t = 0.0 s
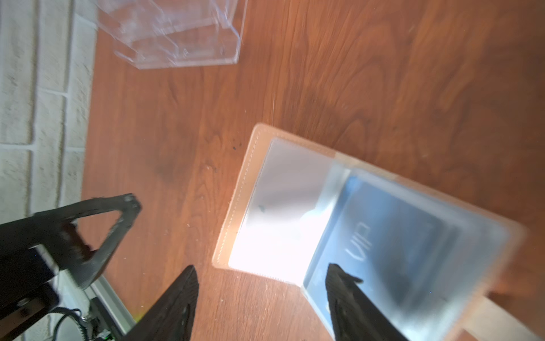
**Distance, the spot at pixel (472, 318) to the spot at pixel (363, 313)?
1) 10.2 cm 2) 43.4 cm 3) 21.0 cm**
1

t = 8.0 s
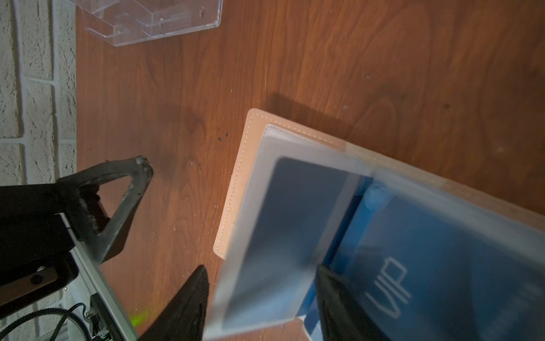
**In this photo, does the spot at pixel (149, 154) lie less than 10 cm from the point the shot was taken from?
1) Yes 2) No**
2

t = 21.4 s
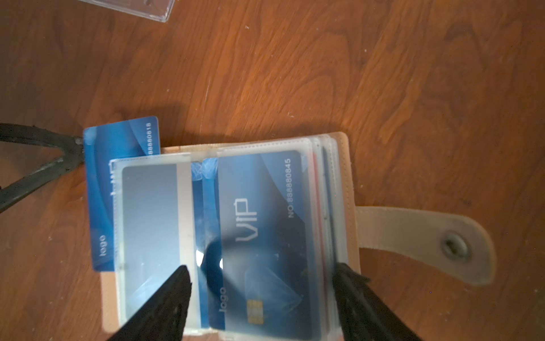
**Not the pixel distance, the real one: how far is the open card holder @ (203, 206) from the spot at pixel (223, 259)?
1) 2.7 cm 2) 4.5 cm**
1

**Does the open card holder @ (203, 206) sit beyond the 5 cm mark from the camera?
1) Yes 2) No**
1

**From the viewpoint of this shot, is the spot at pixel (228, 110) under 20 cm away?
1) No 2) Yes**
2

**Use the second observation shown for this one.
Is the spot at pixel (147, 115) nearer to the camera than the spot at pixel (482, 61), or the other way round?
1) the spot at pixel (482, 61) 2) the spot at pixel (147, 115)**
1

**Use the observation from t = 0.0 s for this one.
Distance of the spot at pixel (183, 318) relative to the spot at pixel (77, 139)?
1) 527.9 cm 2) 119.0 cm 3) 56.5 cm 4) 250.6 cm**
3

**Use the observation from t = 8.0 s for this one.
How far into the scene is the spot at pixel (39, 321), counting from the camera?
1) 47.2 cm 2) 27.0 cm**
1

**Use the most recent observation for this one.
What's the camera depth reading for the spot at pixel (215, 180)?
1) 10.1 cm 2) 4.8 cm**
1

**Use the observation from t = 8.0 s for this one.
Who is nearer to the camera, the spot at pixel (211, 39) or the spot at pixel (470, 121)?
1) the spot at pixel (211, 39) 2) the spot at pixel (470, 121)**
2

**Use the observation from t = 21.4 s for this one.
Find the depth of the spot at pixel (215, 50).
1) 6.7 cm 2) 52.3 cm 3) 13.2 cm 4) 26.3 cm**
3

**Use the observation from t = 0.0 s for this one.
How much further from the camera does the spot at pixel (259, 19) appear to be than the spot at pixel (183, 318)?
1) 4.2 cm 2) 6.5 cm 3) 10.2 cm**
3

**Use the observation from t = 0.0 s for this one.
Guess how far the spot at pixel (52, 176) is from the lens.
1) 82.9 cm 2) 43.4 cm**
2

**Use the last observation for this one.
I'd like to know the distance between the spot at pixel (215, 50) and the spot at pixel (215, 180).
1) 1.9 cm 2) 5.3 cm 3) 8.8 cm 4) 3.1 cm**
3

